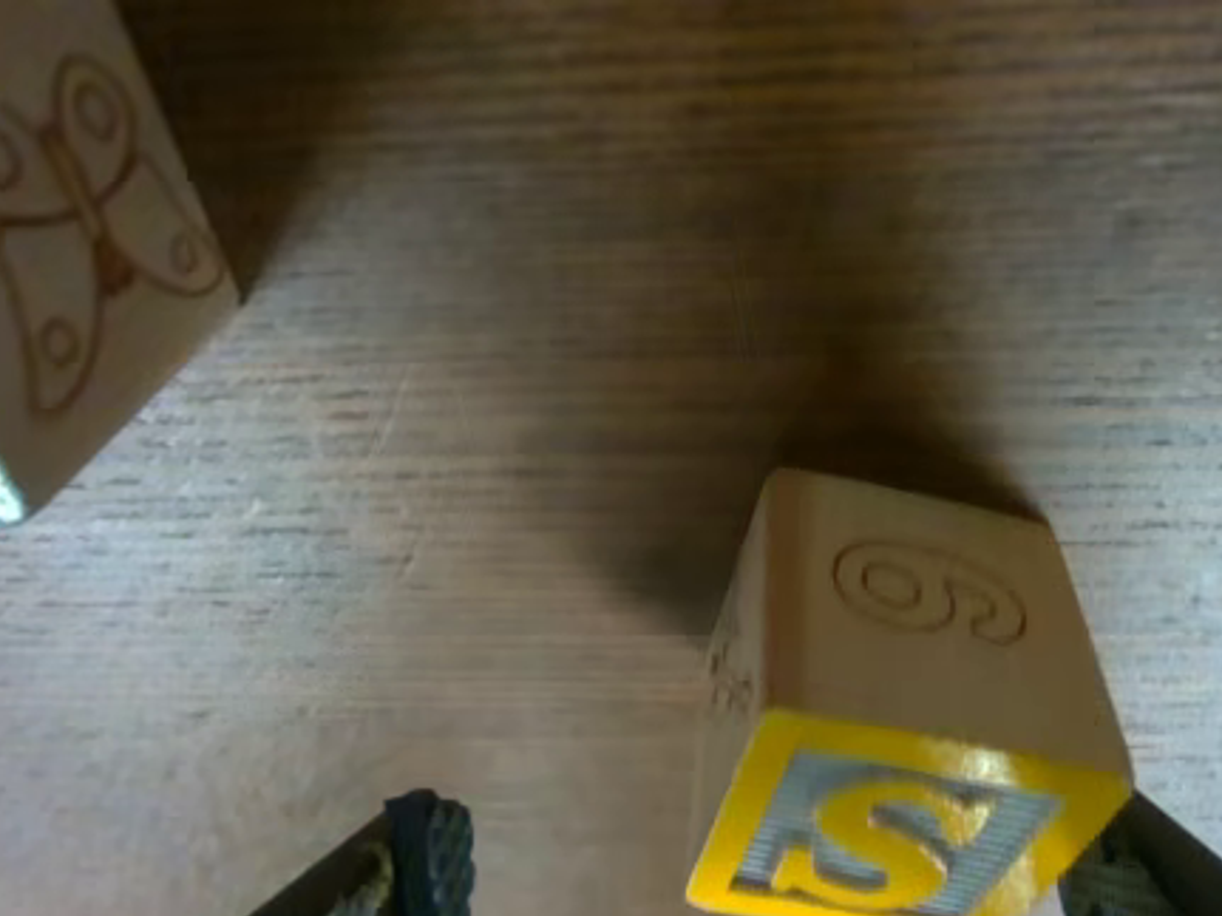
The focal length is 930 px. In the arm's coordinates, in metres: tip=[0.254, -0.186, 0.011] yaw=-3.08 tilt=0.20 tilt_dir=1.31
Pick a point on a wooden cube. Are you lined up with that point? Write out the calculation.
Wooden cube: pixel (917, 775)
Spot straight below the gripper: (722, 838)
Error right in the picture ≈ 0.017 m
Error up in the picture ≈ 0.024 m
Picture right, in the arm's axes = (cos(yaw), sin(yaw)) = (cos(-3.08), sin(-3.08)) = (-0.998, -0.062)
Picture up, in the arm's axes = (-sin(yaw), cos(yaw)) = (0.062, -0.998)
Move = error right * picture right + error up * picture up = 0.017 * (-0.998, -0.062) + 0.024 * (0.062, -0.998) = (-0.015, -0.025) m
Goal = tip + move = (0.254, -0.186) + (-0.015, -0.025) = (0.239, -0.211) m
Length of the move = sqrt((-0.015)^2 + (-0.025)^2) = 0.029 m
Lined up (within 0.02 m)? 0.029 >= 0.02, so no
